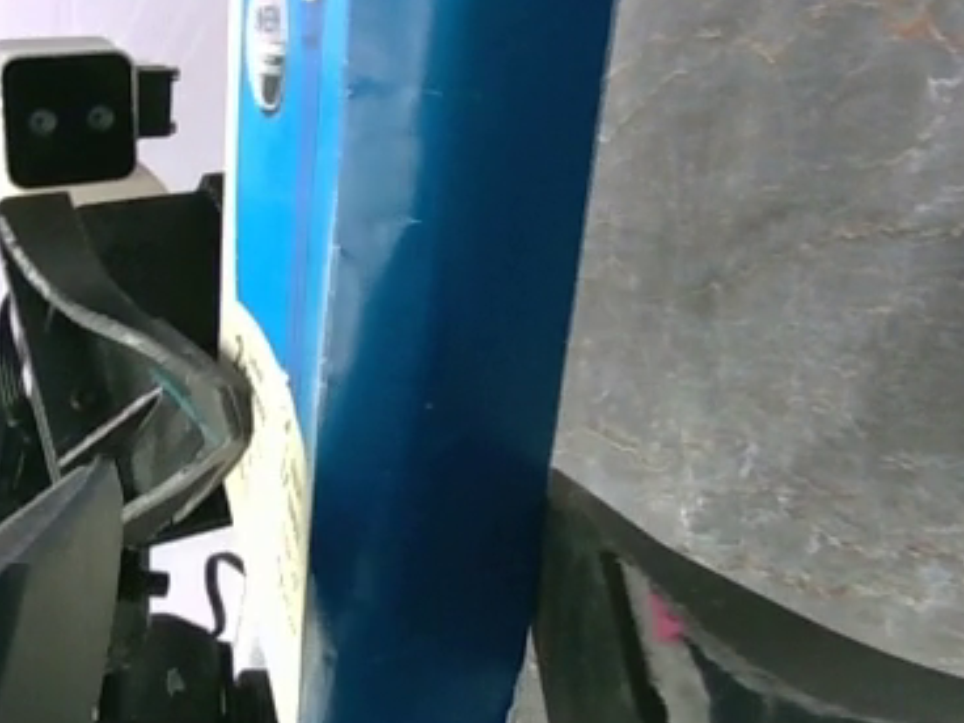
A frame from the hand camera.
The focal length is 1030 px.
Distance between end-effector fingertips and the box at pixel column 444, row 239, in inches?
1.9
